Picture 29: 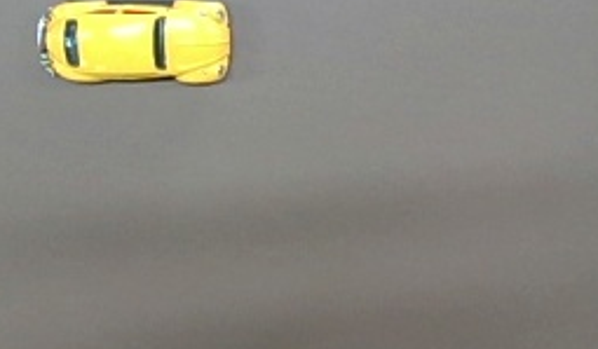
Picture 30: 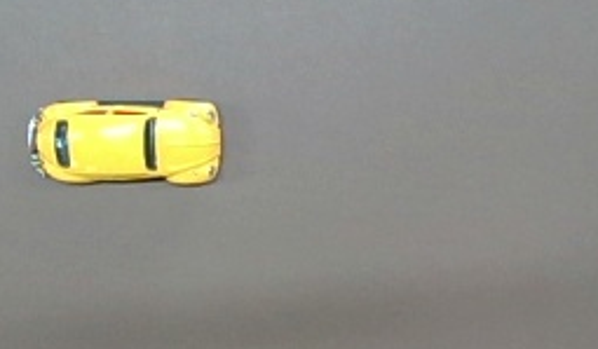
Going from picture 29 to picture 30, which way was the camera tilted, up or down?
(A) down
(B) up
(B)
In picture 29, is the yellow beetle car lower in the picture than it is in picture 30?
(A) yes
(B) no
(B)
